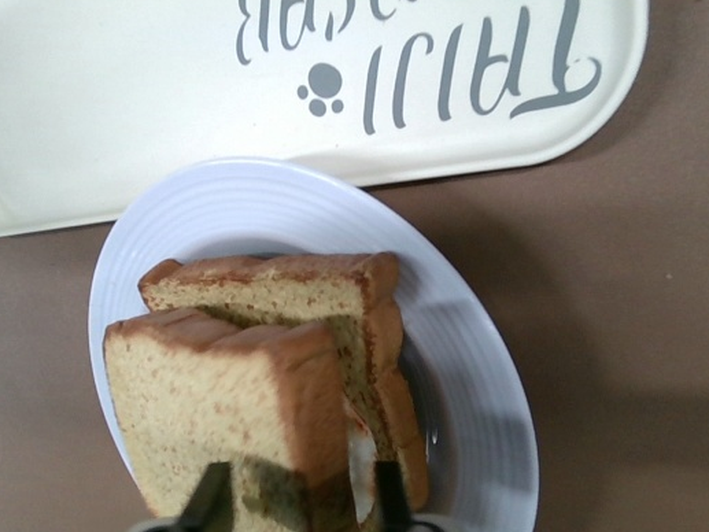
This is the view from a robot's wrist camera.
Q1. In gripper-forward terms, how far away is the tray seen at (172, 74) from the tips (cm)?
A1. 8.9 cm

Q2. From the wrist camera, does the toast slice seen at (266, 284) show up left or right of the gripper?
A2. left

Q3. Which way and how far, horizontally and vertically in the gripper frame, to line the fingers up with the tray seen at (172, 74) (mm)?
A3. left 62 mm / up 148 mm

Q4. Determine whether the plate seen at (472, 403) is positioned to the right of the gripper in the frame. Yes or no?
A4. yes

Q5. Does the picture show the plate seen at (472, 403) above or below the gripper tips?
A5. above

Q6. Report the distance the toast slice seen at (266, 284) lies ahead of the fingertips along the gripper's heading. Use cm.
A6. 3.0 cm

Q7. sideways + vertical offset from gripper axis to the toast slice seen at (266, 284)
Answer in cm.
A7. left 1.4 cm / up 6.0 cm

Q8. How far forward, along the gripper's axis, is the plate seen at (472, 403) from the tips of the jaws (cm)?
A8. 1.4 cm

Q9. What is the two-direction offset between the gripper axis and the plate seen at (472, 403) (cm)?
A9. right 5.5 cm / up 2.2 cm

